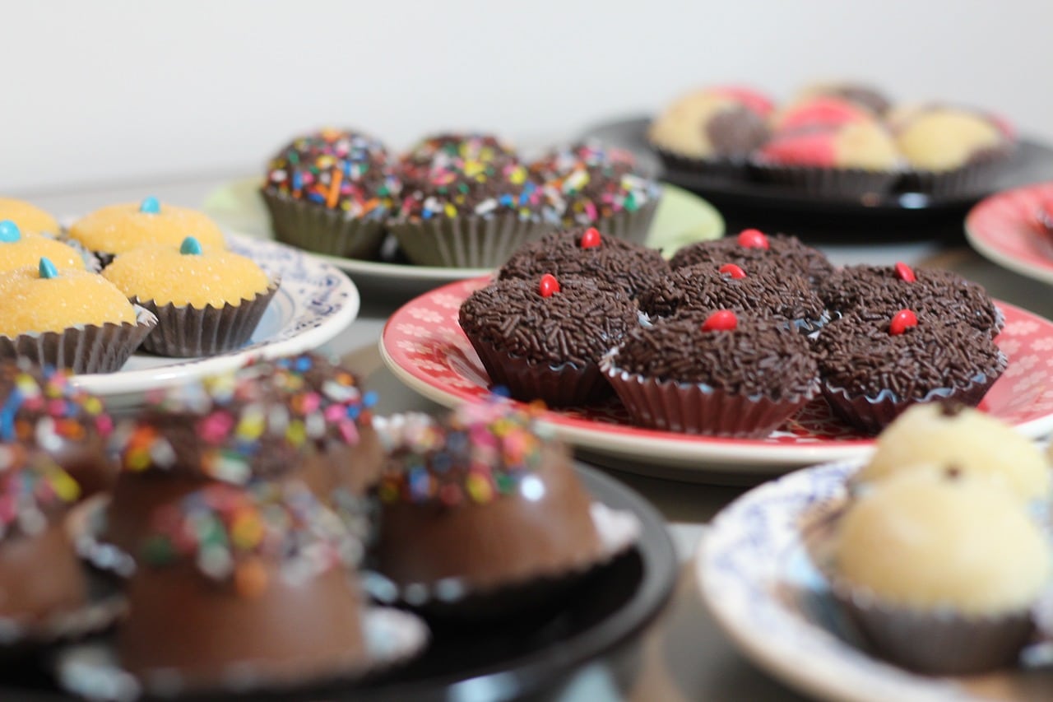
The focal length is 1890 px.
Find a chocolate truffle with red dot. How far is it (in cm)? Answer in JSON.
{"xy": [902, 364], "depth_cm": 39.1}
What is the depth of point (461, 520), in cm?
30.8
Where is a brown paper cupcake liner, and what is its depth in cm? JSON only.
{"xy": [698, 405], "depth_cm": 38.3}
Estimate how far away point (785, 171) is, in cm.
63.5
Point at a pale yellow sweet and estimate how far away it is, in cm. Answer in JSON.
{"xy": [961, 450], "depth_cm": 32.7}
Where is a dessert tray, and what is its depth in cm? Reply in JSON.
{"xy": [257, 225], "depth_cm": 55.6}
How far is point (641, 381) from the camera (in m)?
0.385
